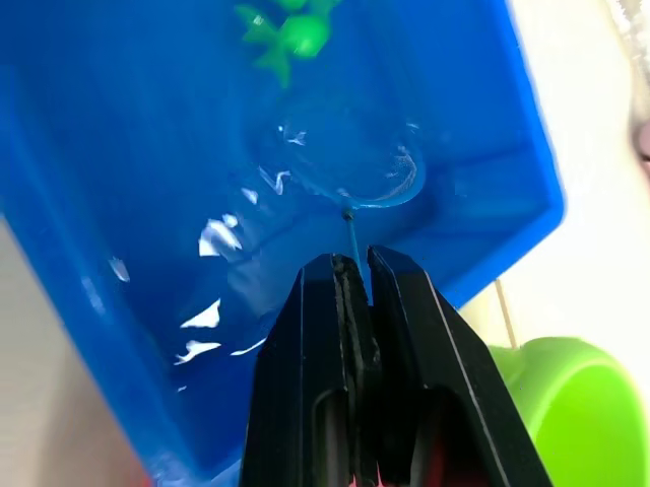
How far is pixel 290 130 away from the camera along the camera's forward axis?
0.562 ft

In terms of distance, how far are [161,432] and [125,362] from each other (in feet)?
0.061

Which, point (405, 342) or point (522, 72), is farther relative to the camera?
point (522, 72)

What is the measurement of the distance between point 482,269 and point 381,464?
119 mm

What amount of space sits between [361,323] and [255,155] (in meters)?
0.115

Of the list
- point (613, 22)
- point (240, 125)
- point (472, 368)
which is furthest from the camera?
point (613, 22)

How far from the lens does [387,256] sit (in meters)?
0.084

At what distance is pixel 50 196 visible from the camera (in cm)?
8.4

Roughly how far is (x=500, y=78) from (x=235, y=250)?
14.2cm

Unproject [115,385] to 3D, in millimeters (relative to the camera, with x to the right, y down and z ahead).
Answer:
(-46, 32, 87)

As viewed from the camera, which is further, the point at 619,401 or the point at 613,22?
the point at 613,22

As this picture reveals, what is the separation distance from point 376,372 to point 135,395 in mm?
60

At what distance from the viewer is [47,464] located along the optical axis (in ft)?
0.441

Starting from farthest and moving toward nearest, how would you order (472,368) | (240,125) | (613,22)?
1. (613,22)
2. (240,125)
3. (472,368)

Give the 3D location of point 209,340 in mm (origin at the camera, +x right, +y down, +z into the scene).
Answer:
(-44, 38, 151)

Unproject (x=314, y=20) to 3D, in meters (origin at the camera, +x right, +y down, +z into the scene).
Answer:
(-0.005, -0.096, 0.172)

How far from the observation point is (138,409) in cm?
8.9

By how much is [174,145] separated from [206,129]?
0.57 inches

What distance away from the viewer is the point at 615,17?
15.60 inches

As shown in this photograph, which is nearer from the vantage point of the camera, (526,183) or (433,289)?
(433,289)

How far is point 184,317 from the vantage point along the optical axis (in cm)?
14.7

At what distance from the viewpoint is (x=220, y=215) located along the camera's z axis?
0.158m

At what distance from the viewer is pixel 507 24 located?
172 mm
